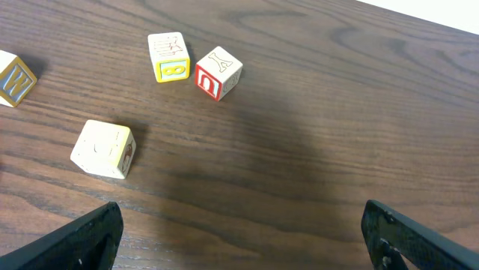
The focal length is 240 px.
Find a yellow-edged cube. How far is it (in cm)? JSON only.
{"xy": [17, 77], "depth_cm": 18.0}
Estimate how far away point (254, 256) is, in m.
0.18
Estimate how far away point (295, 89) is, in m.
0.26
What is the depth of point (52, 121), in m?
0.19
